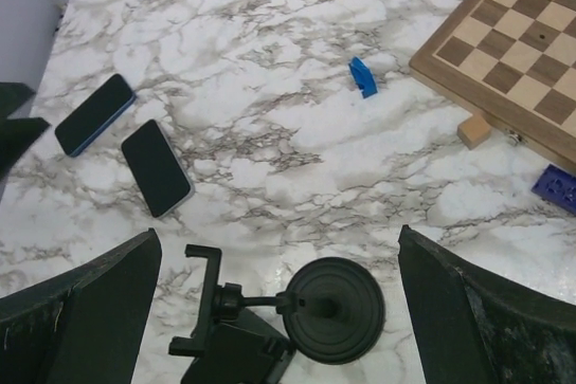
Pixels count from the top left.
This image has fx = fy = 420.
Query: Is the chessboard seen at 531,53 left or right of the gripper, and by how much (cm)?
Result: From here, 26.1 centimetres right.
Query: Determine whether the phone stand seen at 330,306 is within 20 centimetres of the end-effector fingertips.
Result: No
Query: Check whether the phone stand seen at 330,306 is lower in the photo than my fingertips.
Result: Yes.
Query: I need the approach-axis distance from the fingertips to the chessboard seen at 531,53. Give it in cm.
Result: 31.1 centimetres from the fingertips.
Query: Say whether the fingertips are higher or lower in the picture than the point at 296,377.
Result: The fingertips are higher in the picture.
